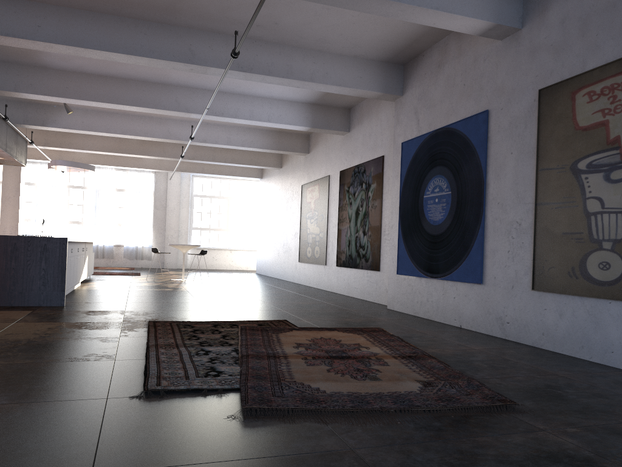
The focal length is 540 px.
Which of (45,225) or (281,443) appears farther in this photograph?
(45,225)

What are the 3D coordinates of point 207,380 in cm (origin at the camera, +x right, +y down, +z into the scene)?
(-84, 89, 356)

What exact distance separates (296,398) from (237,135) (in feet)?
37.0

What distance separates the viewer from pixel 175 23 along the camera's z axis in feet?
24.3

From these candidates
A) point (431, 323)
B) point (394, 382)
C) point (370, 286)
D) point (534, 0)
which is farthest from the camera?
point (370, 286)

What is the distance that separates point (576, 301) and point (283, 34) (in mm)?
5302

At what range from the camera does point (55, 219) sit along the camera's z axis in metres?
19.8

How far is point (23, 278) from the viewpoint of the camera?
737 centimetres

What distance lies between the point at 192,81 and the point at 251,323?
5.60 metres

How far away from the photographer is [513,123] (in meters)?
6.07

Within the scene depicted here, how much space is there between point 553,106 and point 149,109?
297 inches

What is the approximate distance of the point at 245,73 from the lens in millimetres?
7882

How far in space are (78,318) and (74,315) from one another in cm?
30

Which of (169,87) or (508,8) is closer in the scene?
(508,8)

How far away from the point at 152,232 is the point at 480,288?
667 inches

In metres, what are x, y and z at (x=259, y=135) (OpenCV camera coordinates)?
(-1.91, -2.80, 13.79)

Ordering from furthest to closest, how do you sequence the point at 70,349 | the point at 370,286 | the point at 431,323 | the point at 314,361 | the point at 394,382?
the point at 370,286 → the point at 431,323 → the point at 70,349 → the point at 314,361 → the point at 394,382

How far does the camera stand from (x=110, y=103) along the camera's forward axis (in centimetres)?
989

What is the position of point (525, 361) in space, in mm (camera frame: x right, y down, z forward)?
(1697, 1030, 4772)

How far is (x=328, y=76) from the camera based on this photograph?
8.28 meters

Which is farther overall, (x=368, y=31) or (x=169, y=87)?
(x=169, y=87)

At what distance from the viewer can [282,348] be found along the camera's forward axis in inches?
189

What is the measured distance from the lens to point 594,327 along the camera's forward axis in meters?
4.88
